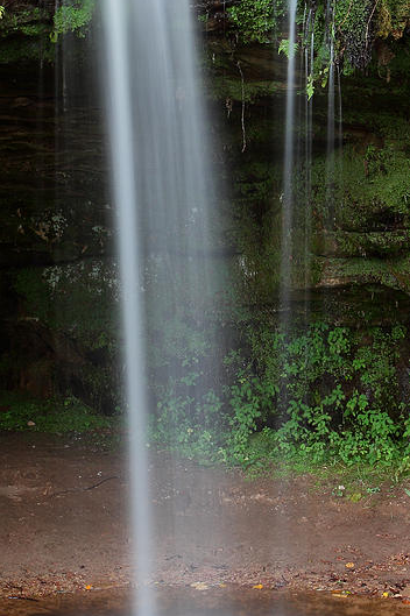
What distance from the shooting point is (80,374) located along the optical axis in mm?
9421

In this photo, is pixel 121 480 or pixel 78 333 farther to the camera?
pixel 78 333

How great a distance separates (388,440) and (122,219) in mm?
3485

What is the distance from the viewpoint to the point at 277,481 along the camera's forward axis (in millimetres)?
7336

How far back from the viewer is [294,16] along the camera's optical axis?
617 cm

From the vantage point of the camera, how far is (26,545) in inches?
246

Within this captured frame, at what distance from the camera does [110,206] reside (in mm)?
8572

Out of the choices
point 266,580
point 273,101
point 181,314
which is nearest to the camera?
point 266,580

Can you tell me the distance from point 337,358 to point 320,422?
2.34 ft

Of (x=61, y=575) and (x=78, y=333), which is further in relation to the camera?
(x=78, y=333)

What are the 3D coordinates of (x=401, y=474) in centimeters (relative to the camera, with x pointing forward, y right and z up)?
(722, 185, -157)

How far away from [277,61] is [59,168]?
2555 millimetres

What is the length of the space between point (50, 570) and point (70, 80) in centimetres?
392

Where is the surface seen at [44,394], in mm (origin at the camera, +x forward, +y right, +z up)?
(9610, -1954, -1059)

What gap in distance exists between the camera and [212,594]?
5642 millimetres

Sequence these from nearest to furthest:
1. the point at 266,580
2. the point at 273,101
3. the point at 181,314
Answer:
the point at 266,580 → the point at 273,101 → the point at 181,314

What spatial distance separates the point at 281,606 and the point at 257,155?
14.3 ft

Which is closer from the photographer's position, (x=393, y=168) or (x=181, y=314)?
(x=393, y=168)

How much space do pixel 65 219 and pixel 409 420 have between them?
4.36 m

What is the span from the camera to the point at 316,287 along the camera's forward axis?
25.9ft

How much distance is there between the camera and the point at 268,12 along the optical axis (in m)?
6.17

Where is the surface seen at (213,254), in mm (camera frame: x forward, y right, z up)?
(8497, 99, 580)

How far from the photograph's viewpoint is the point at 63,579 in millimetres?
5831
